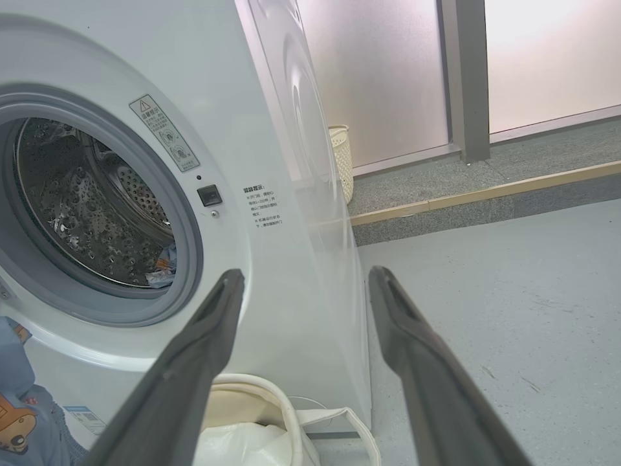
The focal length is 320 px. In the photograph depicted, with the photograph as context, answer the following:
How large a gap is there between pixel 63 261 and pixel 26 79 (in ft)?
1.017

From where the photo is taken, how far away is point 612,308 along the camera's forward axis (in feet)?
2.086

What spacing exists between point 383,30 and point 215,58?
1025 millimetres

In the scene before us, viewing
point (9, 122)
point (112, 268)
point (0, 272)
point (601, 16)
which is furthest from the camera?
point (601, 16)

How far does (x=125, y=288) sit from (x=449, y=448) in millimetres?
579

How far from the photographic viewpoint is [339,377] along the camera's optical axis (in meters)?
0.461

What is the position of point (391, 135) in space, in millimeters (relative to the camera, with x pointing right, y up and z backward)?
(313, 380, -1254)

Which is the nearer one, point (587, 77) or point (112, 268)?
point (112, 268)

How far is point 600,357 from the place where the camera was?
558 millimetres

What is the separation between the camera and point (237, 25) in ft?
0.840

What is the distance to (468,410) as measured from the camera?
6.6cm

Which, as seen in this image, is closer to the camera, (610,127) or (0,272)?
(0,272)

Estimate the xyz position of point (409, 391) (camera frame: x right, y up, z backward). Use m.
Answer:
(0.024, -0.039, -0.079)

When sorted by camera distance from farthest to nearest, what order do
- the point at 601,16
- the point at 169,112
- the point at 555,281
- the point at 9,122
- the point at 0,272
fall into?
the point at 601,16 → the point at 555,281 → the point at 0,272 → the point at 9,122 → the point at 169,112

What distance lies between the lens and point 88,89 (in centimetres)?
30.7

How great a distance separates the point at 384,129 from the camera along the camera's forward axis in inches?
48.95

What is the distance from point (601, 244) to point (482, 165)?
0.437 m

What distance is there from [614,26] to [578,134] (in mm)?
349

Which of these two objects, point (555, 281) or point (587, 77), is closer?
point (555, 281)

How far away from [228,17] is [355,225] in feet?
2.797

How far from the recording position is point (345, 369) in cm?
45.2

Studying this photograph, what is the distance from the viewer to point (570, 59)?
1063mm

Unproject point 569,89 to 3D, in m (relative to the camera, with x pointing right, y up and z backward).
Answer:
(0.913, 0.506, -1.108)
